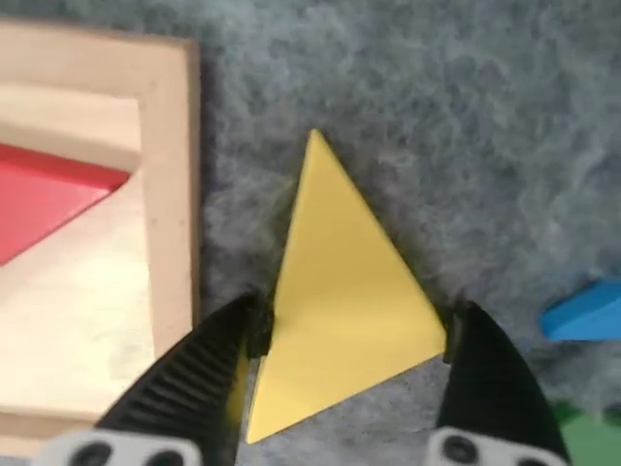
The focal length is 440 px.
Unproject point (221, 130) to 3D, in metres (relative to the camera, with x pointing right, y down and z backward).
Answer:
(-0.018, -0.021, -0.094)

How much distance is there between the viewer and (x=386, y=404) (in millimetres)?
136

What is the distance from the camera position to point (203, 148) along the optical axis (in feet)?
0.315

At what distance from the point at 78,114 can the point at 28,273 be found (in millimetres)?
48

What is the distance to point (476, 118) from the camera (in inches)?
3.54

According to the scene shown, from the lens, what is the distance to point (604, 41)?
0.267 ft

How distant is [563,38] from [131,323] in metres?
0.120

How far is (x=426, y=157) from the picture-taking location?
9.5cm

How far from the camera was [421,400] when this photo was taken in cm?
13.4

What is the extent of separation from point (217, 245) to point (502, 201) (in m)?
0.067

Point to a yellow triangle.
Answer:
(340, 302)

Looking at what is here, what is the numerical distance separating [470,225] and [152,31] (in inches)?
3.11

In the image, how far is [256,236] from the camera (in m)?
0.107

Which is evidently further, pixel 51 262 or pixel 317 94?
pixel 51 262

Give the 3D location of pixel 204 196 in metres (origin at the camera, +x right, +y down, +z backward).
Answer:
(-0.023, -0.007, -0.102)

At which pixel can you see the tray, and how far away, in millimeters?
(173, 194), 93 millimeters

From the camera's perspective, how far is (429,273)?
0.110 m
